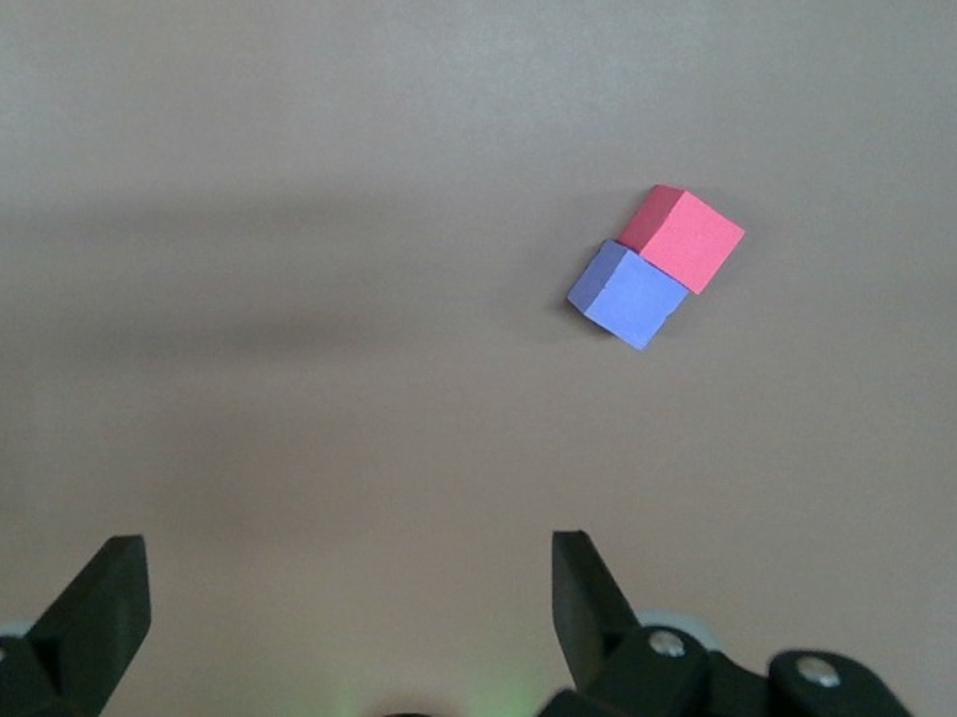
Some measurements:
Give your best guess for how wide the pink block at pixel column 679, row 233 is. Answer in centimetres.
7.6
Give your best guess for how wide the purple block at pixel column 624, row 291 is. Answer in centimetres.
7.5
